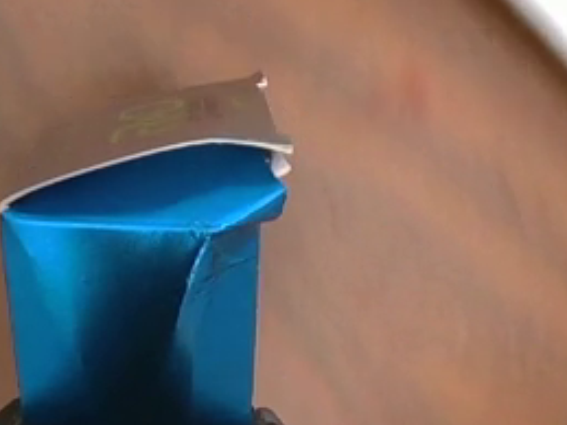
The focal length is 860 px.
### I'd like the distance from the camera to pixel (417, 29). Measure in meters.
0.210

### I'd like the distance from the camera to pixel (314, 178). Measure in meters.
0.210

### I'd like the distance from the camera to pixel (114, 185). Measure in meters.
0.116

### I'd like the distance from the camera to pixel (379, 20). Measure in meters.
0.208

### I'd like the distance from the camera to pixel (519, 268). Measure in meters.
0.224

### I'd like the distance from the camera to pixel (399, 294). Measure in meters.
0.219

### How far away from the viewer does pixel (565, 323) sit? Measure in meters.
0.229

